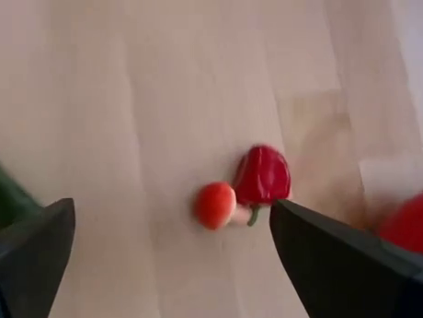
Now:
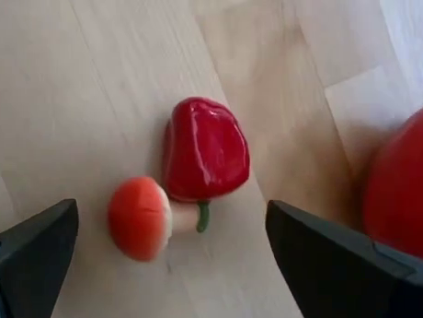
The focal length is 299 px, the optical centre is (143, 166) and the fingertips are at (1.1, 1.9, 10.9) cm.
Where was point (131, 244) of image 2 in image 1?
[206, 219]
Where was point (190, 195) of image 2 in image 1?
[249, 199]
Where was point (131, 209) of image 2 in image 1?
[212, 197]
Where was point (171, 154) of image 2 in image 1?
[242, 174]
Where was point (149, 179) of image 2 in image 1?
[226, 184]
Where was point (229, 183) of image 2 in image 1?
[274, 198]
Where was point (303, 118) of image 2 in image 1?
[338, 176]
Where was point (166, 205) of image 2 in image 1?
[234, 199]
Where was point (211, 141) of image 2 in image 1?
[269, 171]
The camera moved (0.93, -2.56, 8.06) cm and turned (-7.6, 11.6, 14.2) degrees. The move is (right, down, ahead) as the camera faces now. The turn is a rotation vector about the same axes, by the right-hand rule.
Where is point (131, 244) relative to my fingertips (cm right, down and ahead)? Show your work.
Match in image 1: (206, 219)
Lens distortion: small
Corrected for the turn = (206, 219) rotated by (7.6, -11.6, -14.2) degrees = (151, 169)
Shift in y = 169 - 244 = -75 px
Pixels from centre = 169 - 166 = 3 px
Depth = (focal length × move down - pixels from centre × move ahead) / shift = (299 × (-2.56) - 3 × 8.06) / (-75) = (-765.44 - 24.18) / (-75) = -789.62 / (-75) = 10.5 cm
Right of the camera = (x - centre x) × depth / focal length = (131 - 143) × 10.5 / 299 = -0.4 cm
Down from the camera = (y - centre y) × depth / focal length = (244 - 166) × 10.5 / 299 = 2.7 cm
Offset = (right, down, depth) - fingertips = (-0.4, 2.7, 10.5) - (1.1, 1.9, 10.9) = (-1.5, 0.8, -0.4) cm
If I closed now, would that point be between the fingertips? yes
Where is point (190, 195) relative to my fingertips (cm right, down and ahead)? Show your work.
Match in image 1: (249, 199)
Lens distortion: small
Corrected for the turn = (249, 199) rotated by (7.6, -11.6, -14.2) degrees = (185, 140)
Shift in y = 140 - 195 = -55 px
Pixels from centre = 140 - 166 = -26 px
Depth = (focal length × move down - pixels from centre × move ahead) / shift = (299 × (-2.56) - (-26) × 8.06) / (-55) = (-765.44 - (-209.56)) / (-55) = -555.88 / (-55) = 10.1 cm
Right of the camera = (x - centre x) × depth / focal length = (190 - 143) × 10.1 / 299 = 1.6 cm
Down from the camera = (y - centre y) × depth / focal length = (195 - 166) × 10.1 / 299 = 1.0 cm
Offset = (right, down, depth) - fingertips = (1.6, 1.0, 10.1) - (1.1, 1.9, 10.9) = (0.5, -0.9, -0.8) cm
If I closed now, would that point be between the fingertips? maybe
